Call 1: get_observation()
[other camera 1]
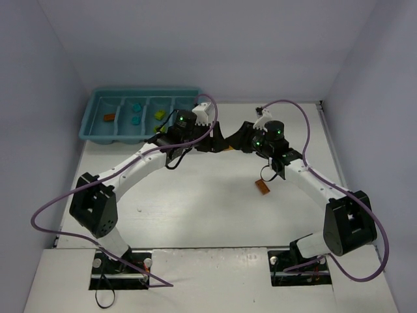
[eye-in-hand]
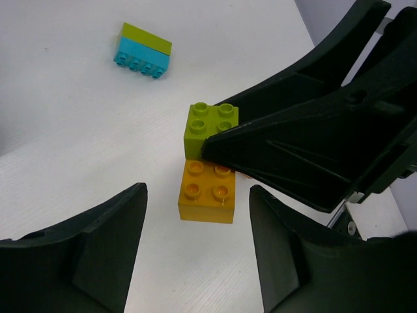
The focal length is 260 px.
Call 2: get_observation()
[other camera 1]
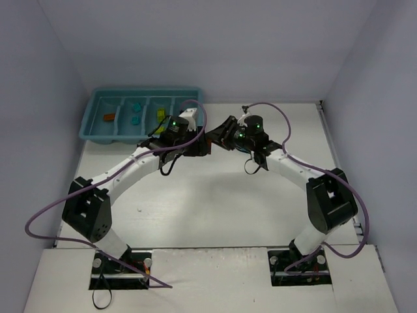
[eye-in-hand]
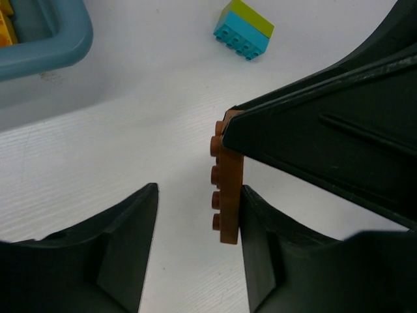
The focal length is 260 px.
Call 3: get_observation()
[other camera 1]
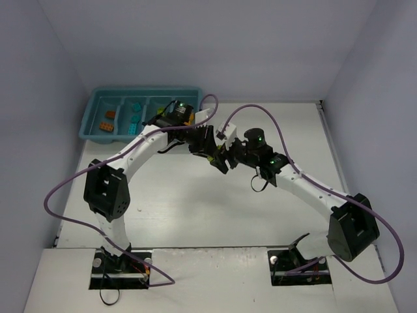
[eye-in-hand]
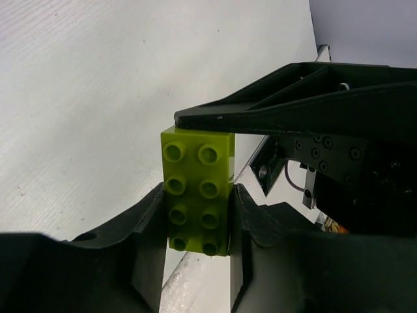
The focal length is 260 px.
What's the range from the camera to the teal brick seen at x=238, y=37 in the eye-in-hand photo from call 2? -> The teal brick seen at x=238, y=37 in the eye-in-hand photo from call 2 sits 305 mm from the camera.
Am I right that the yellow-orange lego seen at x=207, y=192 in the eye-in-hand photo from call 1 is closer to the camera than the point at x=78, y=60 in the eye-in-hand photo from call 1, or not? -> Yes
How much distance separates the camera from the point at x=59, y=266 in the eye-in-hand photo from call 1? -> The point at x=59, y=266 in the eye-in-hand photo from call 1 lies at roughly 63 mm from the camera.
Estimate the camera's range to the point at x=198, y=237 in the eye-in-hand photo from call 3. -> The distance between the lens and the point at x=198, y=237 in the eye-in-hand photo from call 3 is 130 mm.
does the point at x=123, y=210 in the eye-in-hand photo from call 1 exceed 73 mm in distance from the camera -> Yes
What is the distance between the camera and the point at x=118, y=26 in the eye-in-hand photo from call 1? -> The distance between the camera and the point at x=118, y=26 in the eye-in-hand photo from call 1 comes out to 328 mm.
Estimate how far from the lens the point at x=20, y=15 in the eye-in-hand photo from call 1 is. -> The camera depth at the point at x=20, y=15 in the eye-in-hand photo from call 1 is 273 mm.
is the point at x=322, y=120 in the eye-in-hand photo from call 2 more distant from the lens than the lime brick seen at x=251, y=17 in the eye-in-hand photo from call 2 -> No
